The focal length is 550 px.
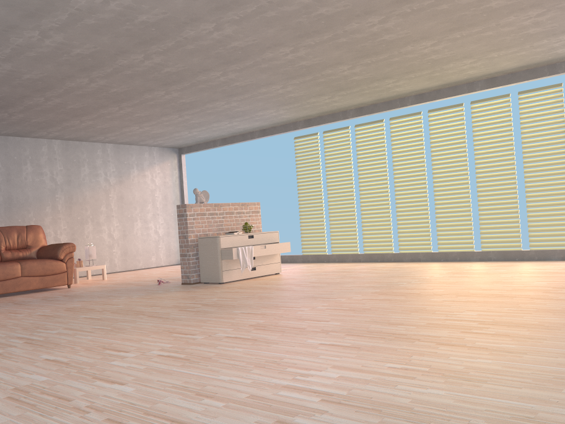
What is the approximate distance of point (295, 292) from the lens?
558cm

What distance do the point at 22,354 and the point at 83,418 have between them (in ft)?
5.15

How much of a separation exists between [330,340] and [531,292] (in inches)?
85.1

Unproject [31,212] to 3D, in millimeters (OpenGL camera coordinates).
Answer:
(-4240, -6, -9315)

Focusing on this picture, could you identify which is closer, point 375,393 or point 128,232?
point 375,393

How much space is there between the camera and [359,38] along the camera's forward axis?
5.40 m

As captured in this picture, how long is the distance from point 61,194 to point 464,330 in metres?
8.23

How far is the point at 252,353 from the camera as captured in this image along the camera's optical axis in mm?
3066

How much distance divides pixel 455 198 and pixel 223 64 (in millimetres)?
3866

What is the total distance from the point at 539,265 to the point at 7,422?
6.06 meters

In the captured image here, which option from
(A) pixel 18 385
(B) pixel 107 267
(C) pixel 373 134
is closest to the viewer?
(A) pixel 18 385

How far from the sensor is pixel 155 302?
5.58m

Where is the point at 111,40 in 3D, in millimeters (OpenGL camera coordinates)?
(-1543, 1549, -4991)

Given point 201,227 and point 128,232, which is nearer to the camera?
point 201,227

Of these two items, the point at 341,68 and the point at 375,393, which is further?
the point at 341,68

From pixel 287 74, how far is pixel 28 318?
3.84 meters

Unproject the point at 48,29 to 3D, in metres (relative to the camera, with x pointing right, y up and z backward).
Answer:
(-1.96, 1.53, -4.62)

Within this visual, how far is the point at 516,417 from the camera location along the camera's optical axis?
185cm

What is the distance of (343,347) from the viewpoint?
9.99 feet

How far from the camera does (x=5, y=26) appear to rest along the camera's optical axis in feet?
14.8

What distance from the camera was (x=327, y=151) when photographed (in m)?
9.25

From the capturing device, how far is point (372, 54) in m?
5.98

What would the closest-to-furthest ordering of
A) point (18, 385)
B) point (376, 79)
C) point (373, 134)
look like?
point (18, 385) < point (376, 79) < point (373, 134)
